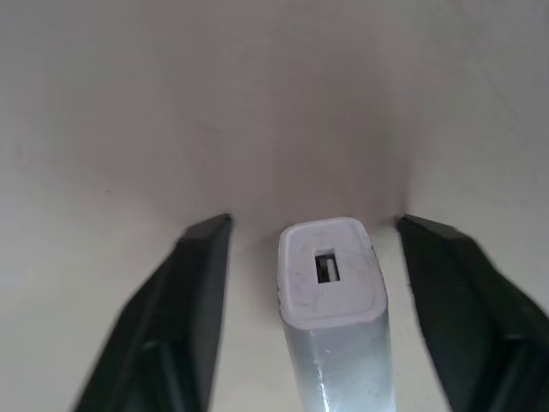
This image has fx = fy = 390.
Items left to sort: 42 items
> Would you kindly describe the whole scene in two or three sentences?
Two dark gripper fingers reach in from the bottom of the view, one on each side of a pale, blocky object with rounded corners. The object has a small rectangular opening in its white end, and its side looks glossy and greyish. Behind it is a light surface with soft shadows.
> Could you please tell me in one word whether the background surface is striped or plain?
Plain
> Along the viewing direction, how far away is the white charger @ (x=330, y=275)? Round it. Use a full sentence.
The z-distance from the camera to the white charger @ (x=330, y=275) is 9 cm.
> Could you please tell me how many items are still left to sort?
There are 42 items left to sort.
> Point (x=326, y=317) — depth? Round it. Use a full sentence.
In camera coordinates, point (x=326, y=317) has a depth of 8 cm.
> Depth estimate for point (x=295, y=262), please. Round it. Use a full sentence.
The distance from the camera to point (x=295, y=262) comes out to 9 cm.
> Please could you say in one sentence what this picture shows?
It shows a white and pale grey block with a small rectangular slot, positioned between two black gripper fingers over a light surface.
